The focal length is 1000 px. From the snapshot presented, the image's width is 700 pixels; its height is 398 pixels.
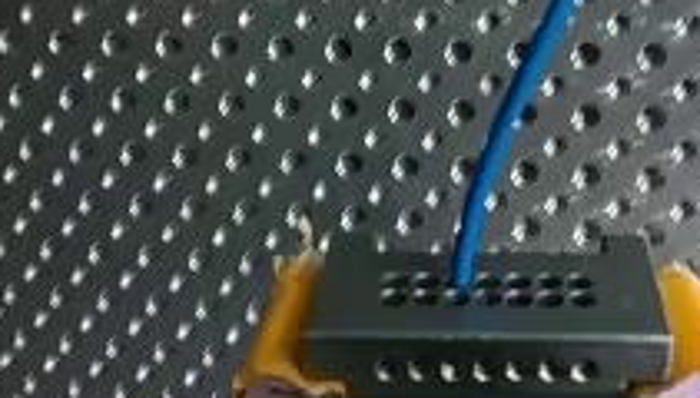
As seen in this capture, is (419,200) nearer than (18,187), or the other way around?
(419,200)

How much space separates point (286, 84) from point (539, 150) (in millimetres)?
86

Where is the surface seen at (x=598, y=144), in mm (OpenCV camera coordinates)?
(78, -17, 305)

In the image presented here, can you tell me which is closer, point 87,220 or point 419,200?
point 419,200

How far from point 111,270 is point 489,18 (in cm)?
17.5

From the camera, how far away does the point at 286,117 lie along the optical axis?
338 millimetres

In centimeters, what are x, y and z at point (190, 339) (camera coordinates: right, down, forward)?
(-5.9, 5.2, 38.8)

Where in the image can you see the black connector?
(489, 313)

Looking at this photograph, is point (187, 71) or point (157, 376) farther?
point (157, 376)

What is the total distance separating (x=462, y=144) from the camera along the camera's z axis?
32.1 centimetres

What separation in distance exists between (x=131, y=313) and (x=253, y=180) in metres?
0.080

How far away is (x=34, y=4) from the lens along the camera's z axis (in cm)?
35.5

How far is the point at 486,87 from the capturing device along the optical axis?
31.1cm

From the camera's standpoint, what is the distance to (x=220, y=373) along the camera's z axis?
390mm

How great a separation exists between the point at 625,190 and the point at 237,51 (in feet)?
0.443

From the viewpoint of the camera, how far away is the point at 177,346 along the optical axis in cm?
39.1

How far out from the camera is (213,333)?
0.383m

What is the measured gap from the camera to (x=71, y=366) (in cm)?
41.2
